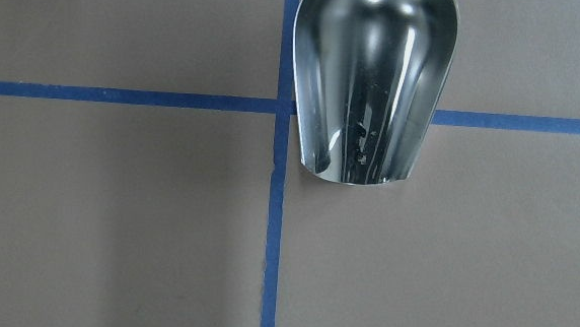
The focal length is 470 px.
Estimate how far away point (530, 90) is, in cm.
31.5
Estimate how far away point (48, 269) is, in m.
0.338
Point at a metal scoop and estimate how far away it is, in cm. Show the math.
Pixel: (376, 18)
Endpoints: (294, 37), (455, 37)
Size in the image = 455 - 294 = 161 px
True size ≈ 9.6 cm
Depth = focal length × true size / size in the image = 470 × 9.6 / 161 = 28.0 cm
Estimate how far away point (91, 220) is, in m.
0.335
